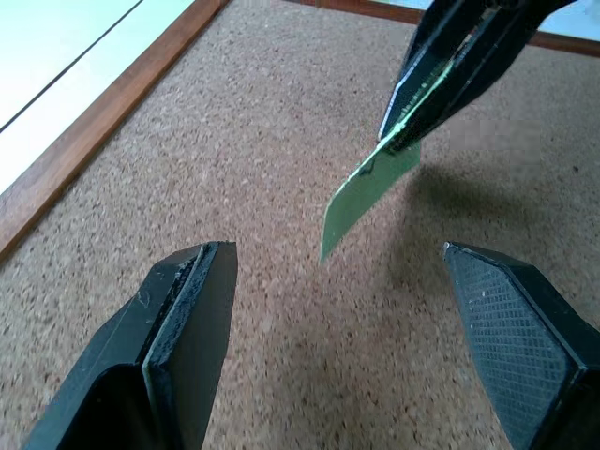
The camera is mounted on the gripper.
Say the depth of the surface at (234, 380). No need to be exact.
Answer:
0.11 m
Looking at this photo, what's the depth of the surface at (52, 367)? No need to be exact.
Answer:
0.11 m
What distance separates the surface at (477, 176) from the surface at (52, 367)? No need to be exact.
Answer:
0.17 m
